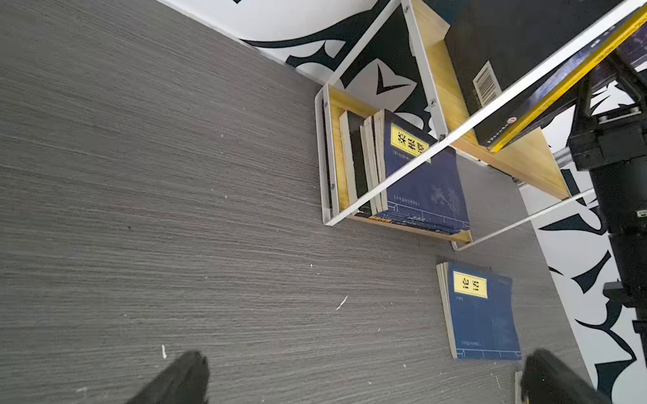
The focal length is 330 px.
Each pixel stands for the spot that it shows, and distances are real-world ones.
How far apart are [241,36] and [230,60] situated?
79 millimetres

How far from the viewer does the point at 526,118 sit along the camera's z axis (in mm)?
270

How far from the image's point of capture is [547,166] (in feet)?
1.37

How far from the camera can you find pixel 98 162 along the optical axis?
31.8 cm

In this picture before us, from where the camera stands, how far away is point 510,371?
1.762ft

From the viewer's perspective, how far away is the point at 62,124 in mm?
314

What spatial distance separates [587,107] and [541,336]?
55.7cm

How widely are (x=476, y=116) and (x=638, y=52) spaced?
5.78 inches

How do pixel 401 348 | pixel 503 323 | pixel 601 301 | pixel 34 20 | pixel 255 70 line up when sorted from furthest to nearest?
pixel 601 301 > pixel 503 323 > pixel 255 70 > pixel 401 348 > pixel 34 20

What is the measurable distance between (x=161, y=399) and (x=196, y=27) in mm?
457

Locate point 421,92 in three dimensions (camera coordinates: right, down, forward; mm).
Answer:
(197, -205, 630)

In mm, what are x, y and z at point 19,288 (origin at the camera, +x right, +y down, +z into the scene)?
(-207, 54, 260)

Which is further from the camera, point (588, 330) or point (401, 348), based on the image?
point (588, 330)

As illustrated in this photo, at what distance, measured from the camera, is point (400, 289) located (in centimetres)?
46.7

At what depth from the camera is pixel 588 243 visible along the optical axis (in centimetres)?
78.1

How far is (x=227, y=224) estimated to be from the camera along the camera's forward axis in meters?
0.36

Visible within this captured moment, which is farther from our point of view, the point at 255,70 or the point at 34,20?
the point at 255,70

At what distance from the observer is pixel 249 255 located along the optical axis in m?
0.36

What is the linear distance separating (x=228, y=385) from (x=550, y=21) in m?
0.38

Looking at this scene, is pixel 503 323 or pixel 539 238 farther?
pixel 539 238

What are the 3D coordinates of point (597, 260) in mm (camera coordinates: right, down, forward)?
(688, 137, 760)

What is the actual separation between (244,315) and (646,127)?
1.224 feet

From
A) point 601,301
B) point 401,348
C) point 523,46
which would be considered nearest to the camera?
point 523,46
